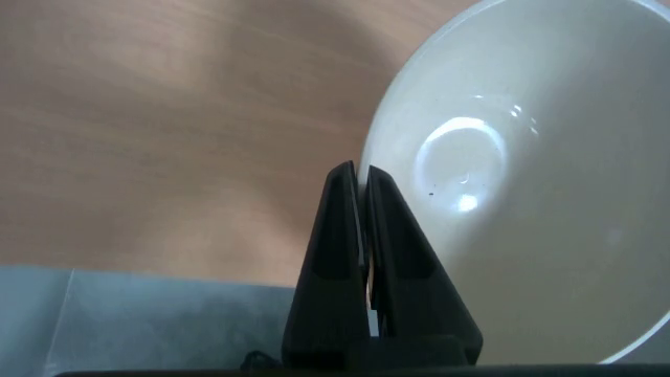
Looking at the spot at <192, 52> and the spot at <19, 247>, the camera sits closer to the spot at <19, 247>.
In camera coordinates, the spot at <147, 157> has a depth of 6 inches.
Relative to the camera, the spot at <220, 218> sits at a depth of 7 inches.
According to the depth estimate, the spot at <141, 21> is 7 inches from the camera.
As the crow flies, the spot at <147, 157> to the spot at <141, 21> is 3 inches.
